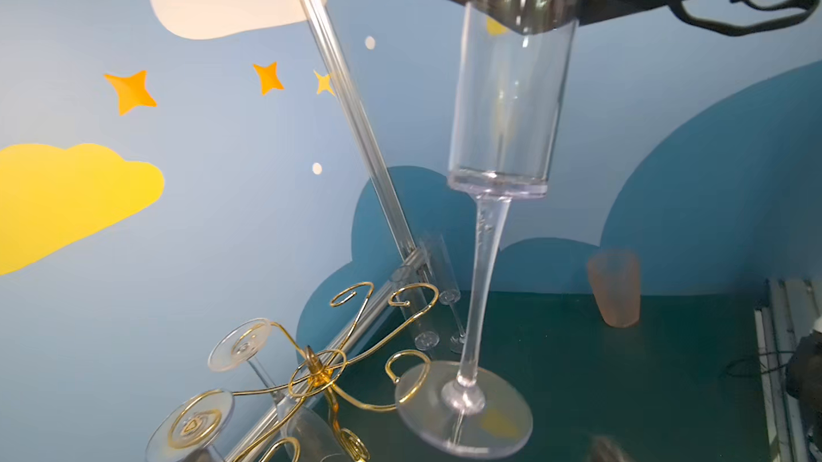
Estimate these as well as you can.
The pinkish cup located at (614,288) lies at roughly 26 inches from the camera.
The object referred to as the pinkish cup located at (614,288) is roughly 5 inches long.
